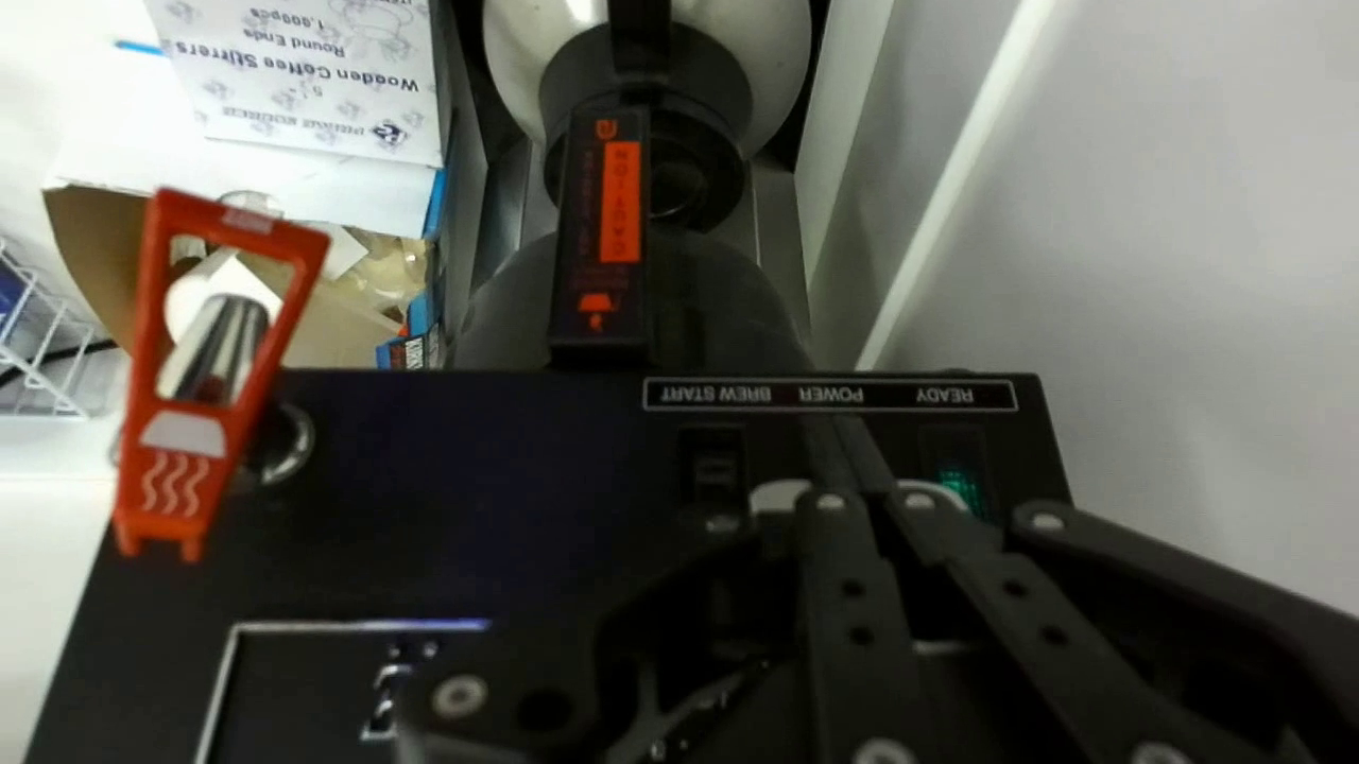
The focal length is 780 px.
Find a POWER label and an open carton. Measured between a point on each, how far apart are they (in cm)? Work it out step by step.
POWER label: at (830, 394), depth ≈ 19.5 cm
Open carton: at (97, 245), depth ≈ 55.2 cm
Difference across the image ≈ 46.5 cm
Depth difference = 55.2 − 19.5 = 35.7 cm
Total distance = √(difference across the image² + depth difference²) = √(46.5² + 35.7²) = 58.6 cm
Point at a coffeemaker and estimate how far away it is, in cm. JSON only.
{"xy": [468, 499], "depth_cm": 17.6}
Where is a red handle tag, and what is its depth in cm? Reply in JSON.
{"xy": [213, 382], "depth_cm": 13.6}
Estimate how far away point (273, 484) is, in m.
0.175
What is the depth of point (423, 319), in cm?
60.9
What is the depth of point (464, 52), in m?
0.493
